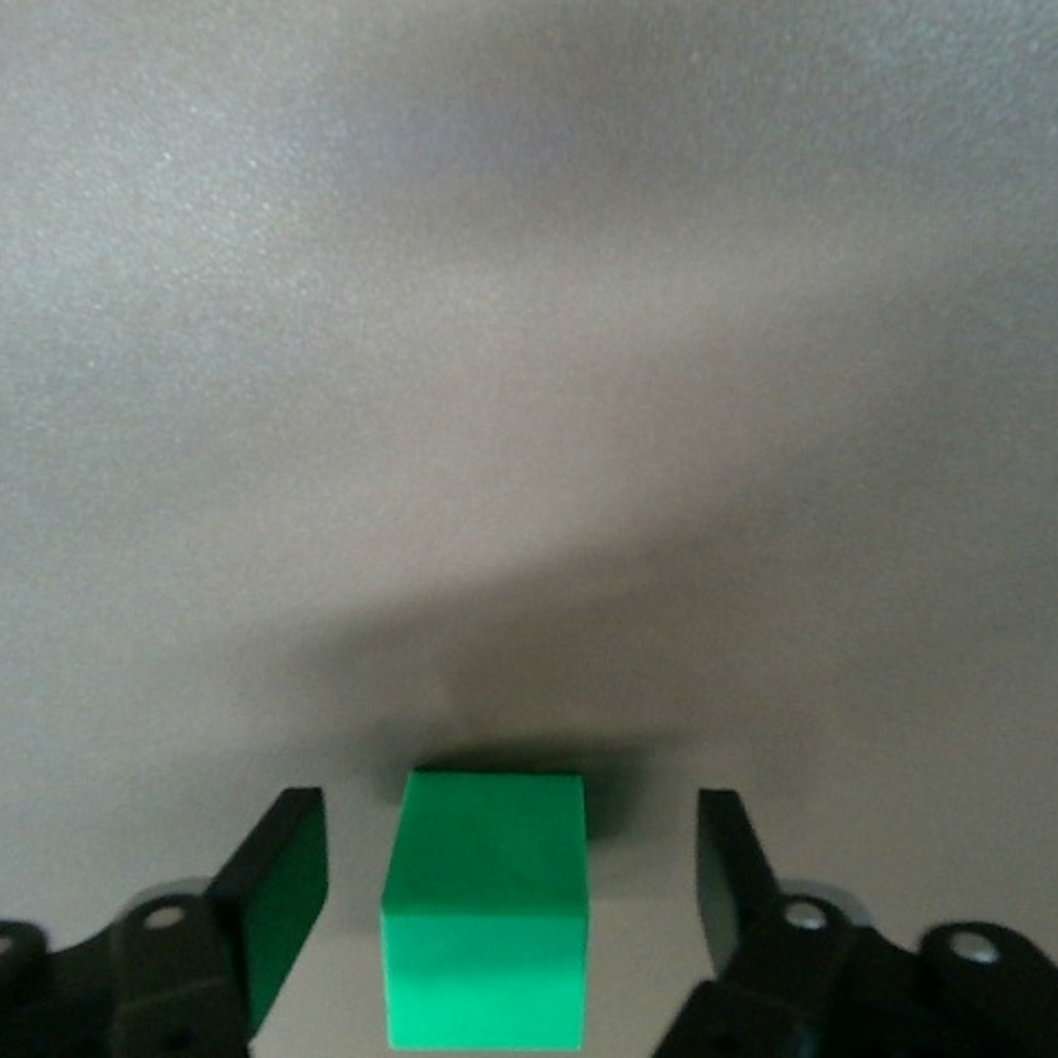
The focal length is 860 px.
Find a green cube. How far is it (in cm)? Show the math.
Pixel: (486, 882)
Endpoints: (382, 910), (587, 910)
Span in pixels = 587 − 382 = 205 px
Physical span ≈ 3.4 cm
Distance from the camera = focal length × physical span ÷ span in pixels = 860 × 3.4 ÷ 205 = 14.3 cm
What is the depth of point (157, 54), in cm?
12.5
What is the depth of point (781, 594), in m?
0.157
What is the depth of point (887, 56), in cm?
12.4
